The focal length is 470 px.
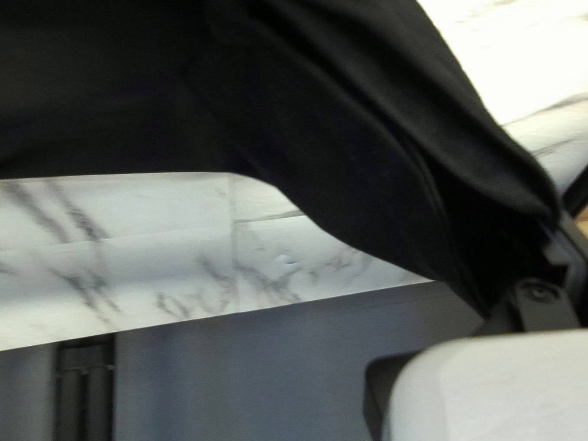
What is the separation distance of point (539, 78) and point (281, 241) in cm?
22.8

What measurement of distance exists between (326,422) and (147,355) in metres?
0.19

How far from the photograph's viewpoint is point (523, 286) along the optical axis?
10.8 cm

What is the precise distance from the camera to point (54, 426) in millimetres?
438

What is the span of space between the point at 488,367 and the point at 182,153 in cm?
23.9

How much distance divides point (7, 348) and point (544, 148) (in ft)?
1.66

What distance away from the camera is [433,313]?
52.4 centimetres

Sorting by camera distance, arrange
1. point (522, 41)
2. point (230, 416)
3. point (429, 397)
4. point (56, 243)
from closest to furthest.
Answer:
1. point (429, 397)
2. point (522, 41)
3. point (56, 243)
4. point (230, 416)

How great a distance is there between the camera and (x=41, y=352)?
47.3 cm

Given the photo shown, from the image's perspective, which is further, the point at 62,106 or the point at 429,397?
the point at 62,106

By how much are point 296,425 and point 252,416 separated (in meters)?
0.04

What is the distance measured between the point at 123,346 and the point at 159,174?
0.816 ft

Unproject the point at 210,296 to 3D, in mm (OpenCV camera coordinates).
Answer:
(-79, 73, 455)

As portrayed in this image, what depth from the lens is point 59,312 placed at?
42.2cm

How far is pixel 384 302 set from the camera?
527mm

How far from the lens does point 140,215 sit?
0.34m

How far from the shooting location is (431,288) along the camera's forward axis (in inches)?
21.30

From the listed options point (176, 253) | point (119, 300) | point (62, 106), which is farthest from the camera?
point (119, 300)

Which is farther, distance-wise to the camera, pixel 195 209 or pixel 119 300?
pixel 119 300

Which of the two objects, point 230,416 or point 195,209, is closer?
point 195,209

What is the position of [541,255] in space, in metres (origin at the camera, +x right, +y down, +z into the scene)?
(0.063, 0.009, 0.116)

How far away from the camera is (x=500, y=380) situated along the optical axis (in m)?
0.07

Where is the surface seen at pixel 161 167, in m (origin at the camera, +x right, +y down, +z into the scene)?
(-0.078, -0.032, 0.288)
